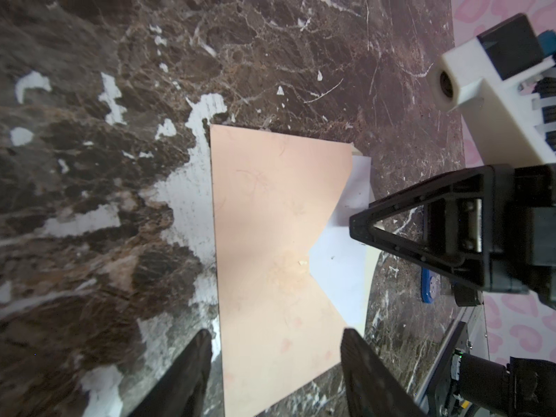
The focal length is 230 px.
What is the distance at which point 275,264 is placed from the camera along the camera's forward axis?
156mm

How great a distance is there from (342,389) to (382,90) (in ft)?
0.950

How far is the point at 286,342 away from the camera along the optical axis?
15.9 cm

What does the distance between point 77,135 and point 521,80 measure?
0.736ft

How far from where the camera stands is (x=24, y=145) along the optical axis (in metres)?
0.083

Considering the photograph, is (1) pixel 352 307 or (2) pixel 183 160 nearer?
(2) pixel 183 160

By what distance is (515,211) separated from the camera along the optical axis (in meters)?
0.125

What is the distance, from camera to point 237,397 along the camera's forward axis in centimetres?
13.4

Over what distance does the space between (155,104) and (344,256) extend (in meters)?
0.174

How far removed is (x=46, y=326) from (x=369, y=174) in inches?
9.89

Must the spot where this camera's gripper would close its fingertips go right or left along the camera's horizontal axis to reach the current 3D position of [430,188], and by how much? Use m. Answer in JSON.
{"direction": "right", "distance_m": 0.094}

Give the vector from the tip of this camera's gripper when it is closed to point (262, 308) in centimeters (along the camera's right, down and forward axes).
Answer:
(-0.8, 0.8, 5.3)

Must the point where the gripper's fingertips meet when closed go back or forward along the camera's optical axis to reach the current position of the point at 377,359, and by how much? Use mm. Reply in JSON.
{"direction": "back", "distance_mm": 20}

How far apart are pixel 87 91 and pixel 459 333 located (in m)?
0.568

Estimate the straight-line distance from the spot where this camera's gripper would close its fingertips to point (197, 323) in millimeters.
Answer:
49

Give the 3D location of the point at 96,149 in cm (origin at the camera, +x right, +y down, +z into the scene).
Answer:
(-7.6, -2.3, 9.7)

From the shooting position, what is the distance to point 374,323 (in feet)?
0.784

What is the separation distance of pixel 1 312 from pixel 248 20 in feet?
0.594

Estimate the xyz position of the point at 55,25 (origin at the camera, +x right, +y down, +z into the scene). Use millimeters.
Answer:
(-87, -67, 90)

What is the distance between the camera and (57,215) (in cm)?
8.8

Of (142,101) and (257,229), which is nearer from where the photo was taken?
(142,101)

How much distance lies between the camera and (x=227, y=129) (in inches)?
5.39

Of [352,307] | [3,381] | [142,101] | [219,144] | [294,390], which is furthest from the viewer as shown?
[352,307]

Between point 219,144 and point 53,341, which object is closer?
point 53,341

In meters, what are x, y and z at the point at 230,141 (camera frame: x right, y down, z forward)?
(-0.029, -0.037, 0.138)

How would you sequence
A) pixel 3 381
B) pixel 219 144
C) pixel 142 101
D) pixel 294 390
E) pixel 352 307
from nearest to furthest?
pixel 3 381 < pixel 142 101 < pixel 219 144 < pixel 294 390 < pixel 352 307

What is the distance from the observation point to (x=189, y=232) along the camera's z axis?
0.120 m
